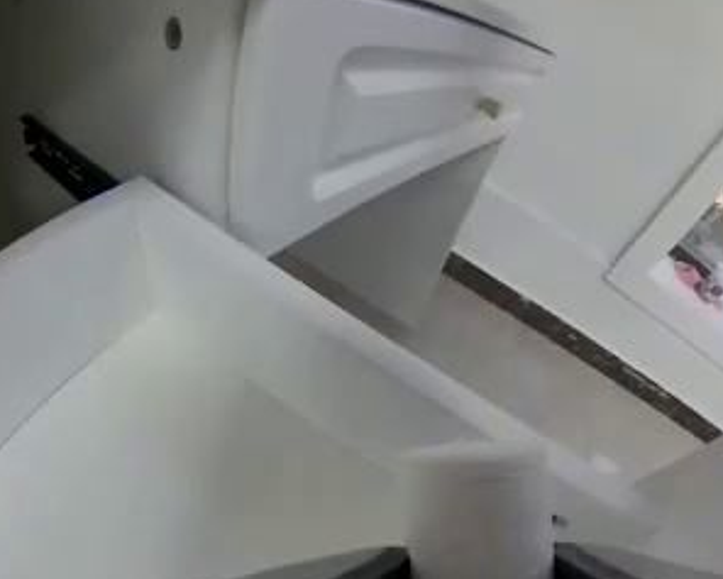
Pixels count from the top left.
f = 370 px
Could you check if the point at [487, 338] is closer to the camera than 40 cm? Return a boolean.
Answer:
false
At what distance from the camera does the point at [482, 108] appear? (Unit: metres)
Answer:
Depth: 0.356 m.
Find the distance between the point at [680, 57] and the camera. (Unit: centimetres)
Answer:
That's 58.9 cm.
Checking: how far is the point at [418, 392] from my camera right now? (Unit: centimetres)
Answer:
It's about 13.0 cm away.
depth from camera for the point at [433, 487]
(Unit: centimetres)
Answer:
It's roughly 8.6 cm from the lens.
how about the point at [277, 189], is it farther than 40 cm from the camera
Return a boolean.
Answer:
false
